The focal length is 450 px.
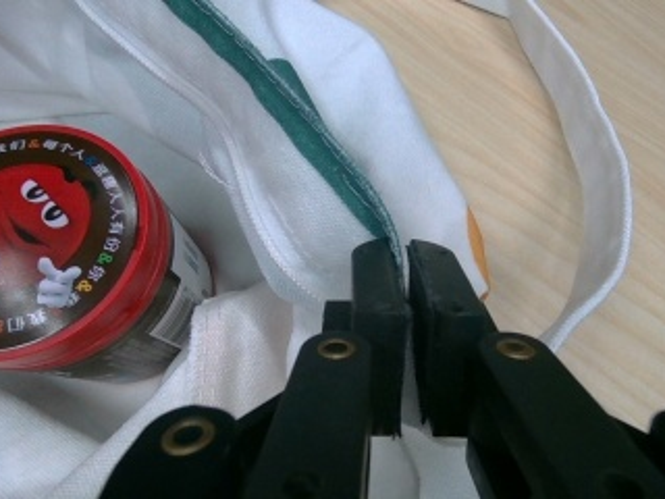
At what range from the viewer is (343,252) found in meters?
0.116

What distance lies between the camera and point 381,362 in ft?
0.262

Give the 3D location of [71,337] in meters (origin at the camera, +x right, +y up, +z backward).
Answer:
(-0.061, -0.021, -0.110)

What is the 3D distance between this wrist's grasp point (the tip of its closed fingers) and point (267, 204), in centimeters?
3.7

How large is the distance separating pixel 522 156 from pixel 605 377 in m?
0.107

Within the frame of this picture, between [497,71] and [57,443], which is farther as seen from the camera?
[497,71]

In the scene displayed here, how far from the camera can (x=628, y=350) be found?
182 mm

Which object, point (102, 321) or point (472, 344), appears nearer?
point (472, 344)

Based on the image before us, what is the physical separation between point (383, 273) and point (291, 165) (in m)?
0.038

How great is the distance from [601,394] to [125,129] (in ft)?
0.772

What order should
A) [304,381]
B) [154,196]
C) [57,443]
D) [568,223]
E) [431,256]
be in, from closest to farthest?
[304,381], [431,256], [154,196], [57,443], [568,223]

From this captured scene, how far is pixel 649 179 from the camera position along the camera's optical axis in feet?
0.695

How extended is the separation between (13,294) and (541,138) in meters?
0.221

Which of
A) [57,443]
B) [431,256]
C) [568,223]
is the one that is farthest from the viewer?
[568,223]

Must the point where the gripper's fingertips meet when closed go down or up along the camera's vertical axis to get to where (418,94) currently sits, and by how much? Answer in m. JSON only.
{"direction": "up", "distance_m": 0.086}

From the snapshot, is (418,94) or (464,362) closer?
(464,362)

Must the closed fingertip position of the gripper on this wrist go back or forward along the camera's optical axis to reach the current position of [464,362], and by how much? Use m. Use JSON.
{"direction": "back", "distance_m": 0.034}

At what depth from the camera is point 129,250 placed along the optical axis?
0.117 meters

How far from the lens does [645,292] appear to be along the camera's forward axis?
19.1 cm

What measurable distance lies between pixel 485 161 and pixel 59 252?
17.8 cm

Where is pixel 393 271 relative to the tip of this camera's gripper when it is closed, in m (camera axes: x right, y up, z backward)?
(-0.003, 0.002, 0.018)

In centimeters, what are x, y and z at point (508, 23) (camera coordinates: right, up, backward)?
(9.9, 12.7, -24.7)

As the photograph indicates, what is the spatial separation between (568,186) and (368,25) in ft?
0.442

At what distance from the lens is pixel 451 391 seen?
79 millimetres

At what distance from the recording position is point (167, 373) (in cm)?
16.6

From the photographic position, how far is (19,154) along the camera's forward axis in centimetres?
12.5

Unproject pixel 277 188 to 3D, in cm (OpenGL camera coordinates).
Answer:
(-1.4, 1.6, -11.5)
